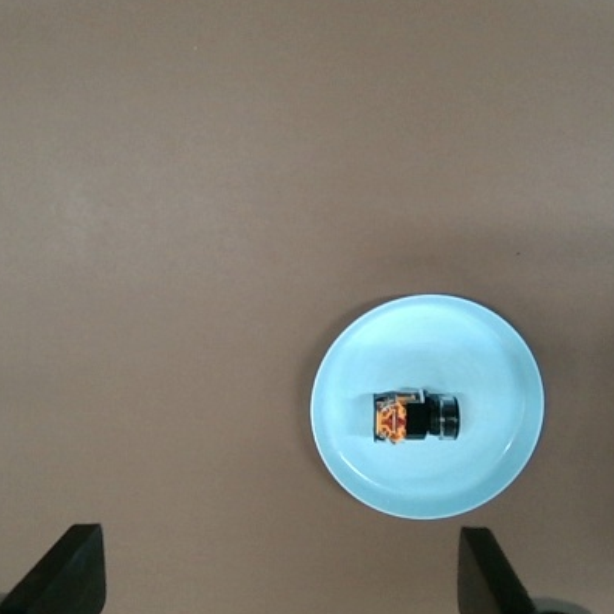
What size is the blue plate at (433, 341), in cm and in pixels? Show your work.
Actual span ≈ 18.6 cm
Opposite edges: (345, 488), (509, 325)
Span in pixels = √((509 - 345)² + (488 - 325)²) = 231 px
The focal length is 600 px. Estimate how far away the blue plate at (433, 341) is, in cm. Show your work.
Distance = focal length × actual span / span in pixels = 600 × 18.6 / 231 = 48.3 cm
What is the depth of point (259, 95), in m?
0.456
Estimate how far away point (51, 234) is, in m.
0.473
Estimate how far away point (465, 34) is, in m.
0.449
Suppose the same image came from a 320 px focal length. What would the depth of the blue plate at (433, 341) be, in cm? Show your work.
Distance = focal length × actual span / span in pixels = 320 × 18.6 / 231 = 25.8 cm
